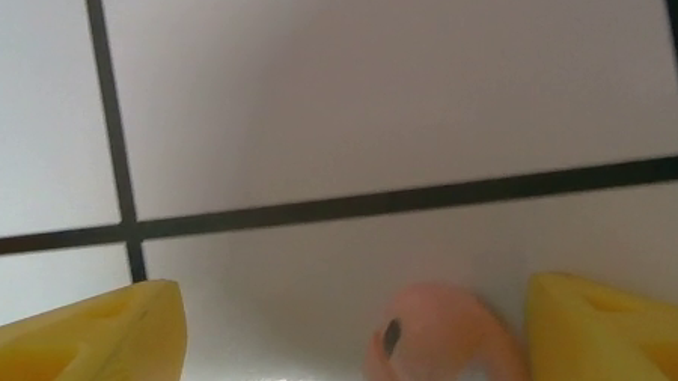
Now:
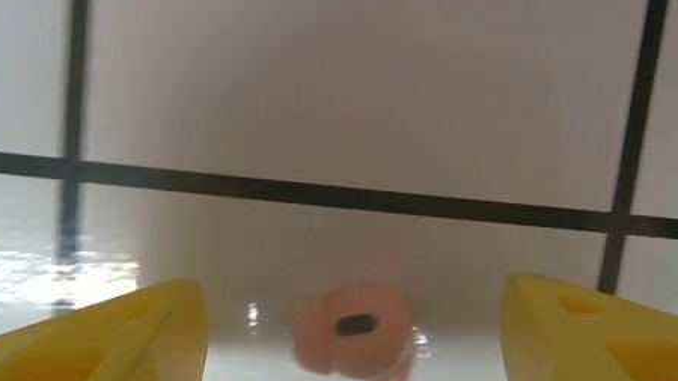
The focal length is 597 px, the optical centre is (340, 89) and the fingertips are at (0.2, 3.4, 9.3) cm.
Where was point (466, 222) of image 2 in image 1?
[533, 199]
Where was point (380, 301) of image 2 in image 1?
[416, 302]
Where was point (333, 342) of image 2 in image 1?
[392, 354]
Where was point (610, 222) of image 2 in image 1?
out of view
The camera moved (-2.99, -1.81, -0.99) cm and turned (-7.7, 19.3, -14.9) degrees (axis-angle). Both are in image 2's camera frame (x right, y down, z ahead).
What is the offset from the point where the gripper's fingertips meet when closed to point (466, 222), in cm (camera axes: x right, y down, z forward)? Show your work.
Match in image 1: (533, 199)
Lens distortion: small
Without the rotation = (533, 199) rotated by (7.7, -19.3, 14.9) degrees = (304, 133)
Disparity in x = 304 − 466 = -162 px
Pixels from centre = 304 − 340 = -36 px
Depth = (focal length × move right − pixels from centre × move ahead) / disparity = (597 × (-2.99) − (-36) × (-0.99)) / (-162) = (-1785.03 − 35.64) / (-162) = -1820.67 / (-162) = 11.2 cm
Right of the camera = (x − centre x) × depth / focal length = (466 − 340) × 11.2 / 597 = 2.4 cm
Down from the camera = (y − centre y) × depth / focal length = (222 − 89) × 11.2 / 597 = 2.5 cm
Offset = (right, down, depth) − fingertips = (2.4, 2.5, 11.2) − (0.2, 3.4, 9.3) = (2.2, -0.9, 1.9) cm
Would closing now pinch that exact spot? no
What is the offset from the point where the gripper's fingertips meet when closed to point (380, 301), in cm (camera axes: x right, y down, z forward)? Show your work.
Match in image 1: (416, 302)
Lens distortion: small
Without the rotation = (416, 302) rotated by (7.7, -19.3, 14.9) degrees = (168, 206)
Disparity in x = 168 − 380 = -212 px
Pixels from centre = 168 − 340 = -172 px
Depth = (focal length × move right − pixels from centre × move ahead) / disparity = (597 × (-2.99) − (-172) × (-0.99)) / (-212) = (-1785.03 − 170.28) / (-212) = -1955.31 / (-212) = 9.2 cm
Right of the camera = (x − centre x) × depth / focal length = (380 − 340) × 9.2 / 597 = 0.6 cm
Down from the camera = (y − centre y) × depth / focal length = (301 − 89) × 9.2 / 597 = 3.3 cm
Offset = (right, down, depth) − fingertips = (0.6, 3.3, 9.2) − (0.2, 3.4, 9.3) = (0.4, -0.1, -0.1) cm
Would closing now pinch that exact spot? yes
